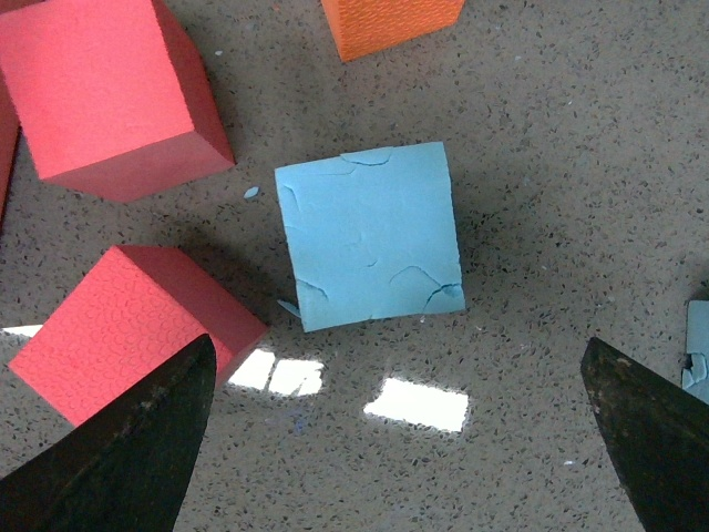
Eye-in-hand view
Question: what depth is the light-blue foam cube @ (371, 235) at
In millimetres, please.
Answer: 155 millimetres

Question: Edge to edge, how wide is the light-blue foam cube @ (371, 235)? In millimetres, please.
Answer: 59 millimetres

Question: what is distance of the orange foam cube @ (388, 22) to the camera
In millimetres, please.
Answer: 192 millimetres

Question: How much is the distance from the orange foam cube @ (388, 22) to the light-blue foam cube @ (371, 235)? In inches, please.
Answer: 4.1 inches

